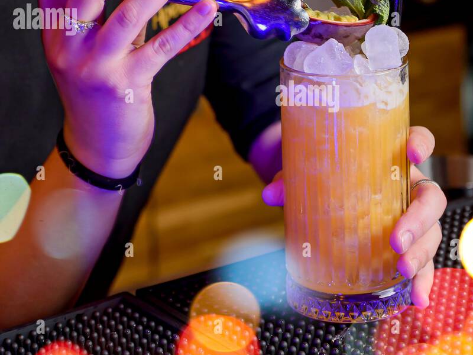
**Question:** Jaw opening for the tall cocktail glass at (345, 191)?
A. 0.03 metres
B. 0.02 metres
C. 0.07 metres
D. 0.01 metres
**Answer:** C

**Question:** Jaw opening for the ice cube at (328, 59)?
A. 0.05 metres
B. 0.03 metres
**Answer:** B

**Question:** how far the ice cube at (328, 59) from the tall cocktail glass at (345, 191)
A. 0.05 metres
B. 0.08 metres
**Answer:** B

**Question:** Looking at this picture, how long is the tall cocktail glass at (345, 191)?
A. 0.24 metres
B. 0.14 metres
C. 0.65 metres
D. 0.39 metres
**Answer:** B

